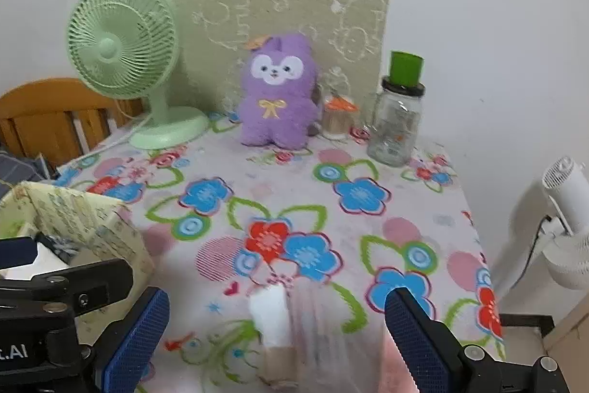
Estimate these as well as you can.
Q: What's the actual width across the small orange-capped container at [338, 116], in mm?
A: 61
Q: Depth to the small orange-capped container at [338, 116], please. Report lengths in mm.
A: 506
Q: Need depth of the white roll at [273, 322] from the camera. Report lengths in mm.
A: 246
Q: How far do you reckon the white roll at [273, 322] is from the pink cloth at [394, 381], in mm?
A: 119
